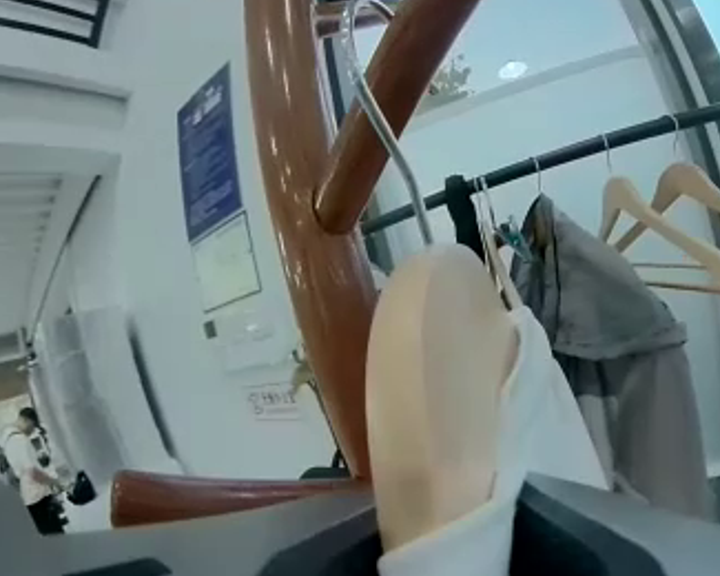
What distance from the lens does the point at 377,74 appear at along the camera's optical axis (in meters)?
0.083

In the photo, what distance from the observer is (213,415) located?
1.139m

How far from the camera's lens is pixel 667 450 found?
21.3cm

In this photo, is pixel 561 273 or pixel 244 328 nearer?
pixel 561 273

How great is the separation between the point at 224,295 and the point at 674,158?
1202 mm

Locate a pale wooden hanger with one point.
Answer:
(433, 391)

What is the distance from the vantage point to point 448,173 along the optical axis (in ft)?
2.975

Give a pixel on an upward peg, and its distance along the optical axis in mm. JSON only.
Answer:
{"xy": [410, 58], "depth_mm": 77}

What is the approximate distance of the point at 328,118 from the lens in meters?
0.125

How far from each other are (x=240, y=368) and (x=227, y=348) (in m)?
0.068

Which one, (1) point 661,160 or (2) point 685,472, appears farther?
(1) point 661,160

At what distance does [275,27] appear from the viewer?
126mm

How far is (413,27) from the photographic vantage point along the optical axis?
72 mm

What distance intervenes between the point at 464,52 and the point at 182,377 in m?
1.420

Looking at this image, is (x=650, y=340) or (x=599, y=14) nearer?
(x=650, y=340)

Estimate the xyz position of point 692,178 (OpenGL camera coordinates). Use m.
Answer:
(0.419, 0.156, -0.283)

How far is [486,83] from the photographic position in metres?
0.829

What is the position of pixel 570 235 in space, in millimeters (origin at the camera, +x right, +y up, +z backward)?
(260, 70, -360)
